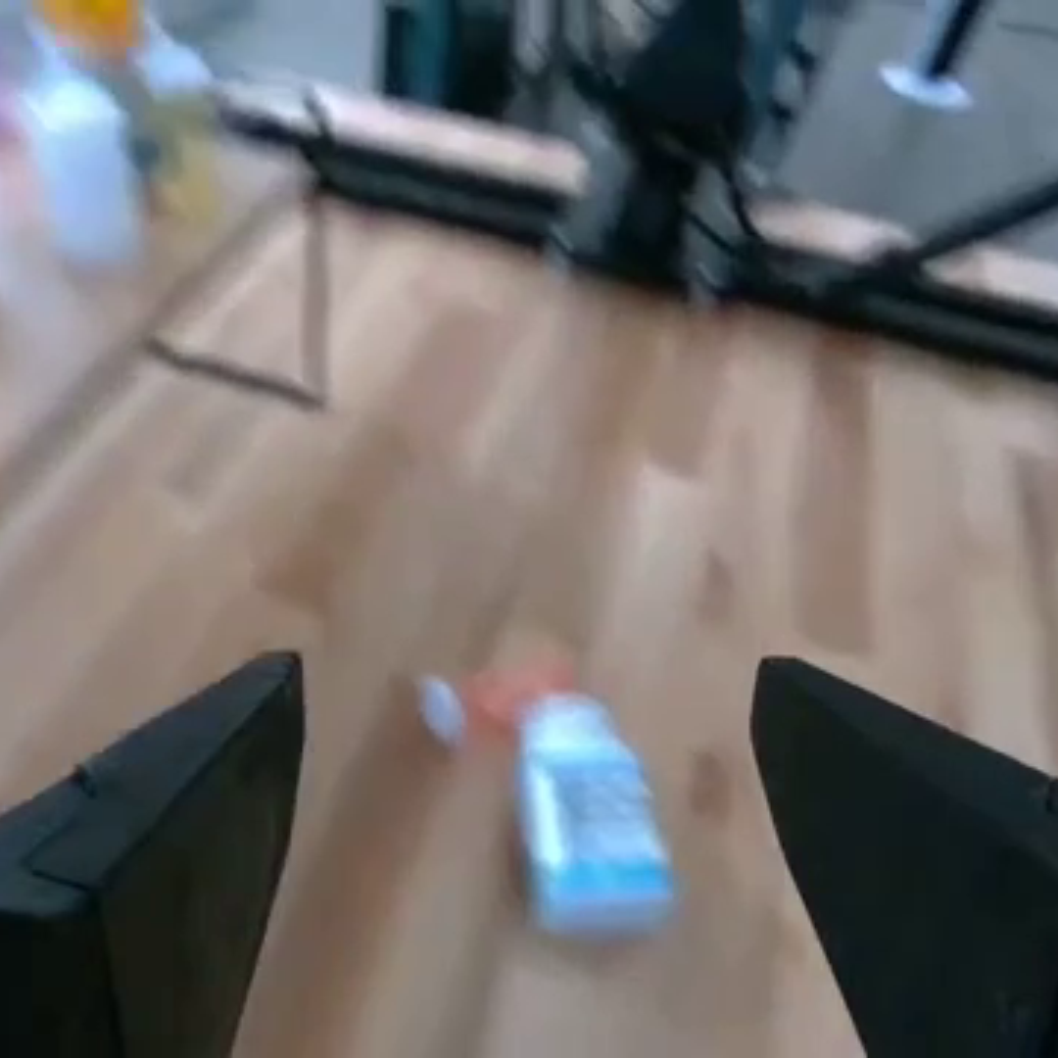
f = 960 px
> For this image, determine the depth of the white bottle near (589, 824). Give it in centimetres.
In camera coordinates, the white bottle near (589, 824) has a depth of 35.6 centimetres.
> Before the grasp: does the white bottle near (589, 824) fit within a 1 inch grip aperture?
no
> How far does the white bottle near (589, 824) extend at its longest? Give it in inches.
From one end to the other, the white bottle near (589, 824) is roughly 3.6 inches.
